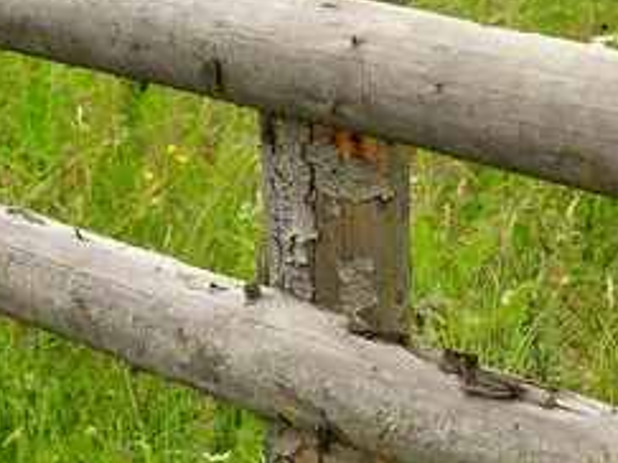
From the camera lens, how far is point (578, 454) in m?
1.95

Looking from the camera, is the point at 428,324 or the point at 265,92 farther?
the point at 428,324

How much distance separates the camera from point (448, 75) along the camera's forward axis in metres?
1.93

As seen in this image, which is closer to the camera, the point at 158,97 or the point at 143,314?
the point at 143,314

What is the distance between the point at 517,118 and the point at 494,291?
3.95 ft

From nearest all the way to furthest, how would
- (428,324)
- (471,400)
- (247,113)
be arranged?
(471,400) → (428,324) → (247,113)

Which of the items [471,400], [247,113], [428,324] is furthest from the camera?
[247,113]

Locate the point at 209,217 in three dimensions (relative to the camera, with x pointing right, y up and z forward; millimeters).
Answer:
(-205, 29, 3404)

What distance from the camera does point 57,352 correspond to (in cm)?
319

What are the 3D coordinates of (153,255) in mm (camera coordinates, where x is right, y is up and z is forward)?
(-231, -36, 2442)

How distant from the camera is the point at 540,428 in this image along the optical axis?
199cm

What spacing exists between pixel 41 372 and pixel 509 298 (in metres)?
0.90

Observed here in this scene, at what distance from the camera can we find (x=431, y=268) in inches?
127

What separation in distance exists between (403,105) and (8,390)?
1.40m

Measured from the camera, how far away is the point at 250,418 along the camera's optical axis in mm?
2962

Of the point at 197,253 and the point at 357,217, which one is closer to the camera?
the point at 357,217

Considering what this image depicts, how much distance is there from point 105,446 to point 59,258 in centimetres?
57

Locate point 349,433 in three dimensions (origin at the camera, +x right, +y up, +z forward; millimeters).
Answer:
(52, -263, 2161)

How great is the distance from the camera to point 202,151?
3551mm

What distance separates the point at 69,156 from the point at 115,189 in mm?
129

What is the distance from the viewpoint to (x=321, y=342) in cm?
218

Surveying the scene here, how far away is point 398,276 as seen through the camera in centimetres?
223

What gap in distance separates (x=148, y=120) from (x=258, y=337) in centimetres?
165
